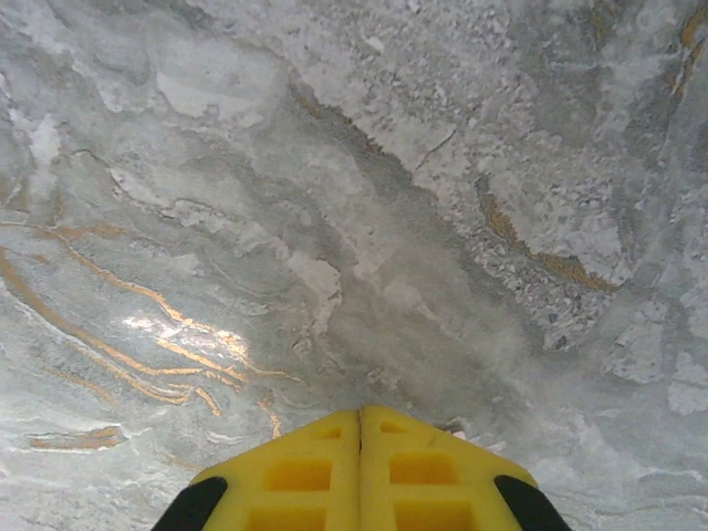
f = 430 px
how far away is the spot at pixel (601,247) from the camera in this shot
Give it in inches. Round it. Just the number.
4
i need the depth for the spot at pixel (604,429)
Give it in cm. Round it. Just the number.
10
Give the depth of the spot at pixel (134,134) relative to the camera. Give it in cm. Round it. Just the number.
9
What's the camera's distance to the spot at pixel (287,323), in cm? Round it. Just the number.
10
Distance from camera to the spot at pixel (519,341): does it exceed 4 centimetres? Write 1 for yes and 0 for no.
1
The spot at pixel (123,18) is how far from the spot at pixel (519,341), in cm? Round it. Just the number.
10
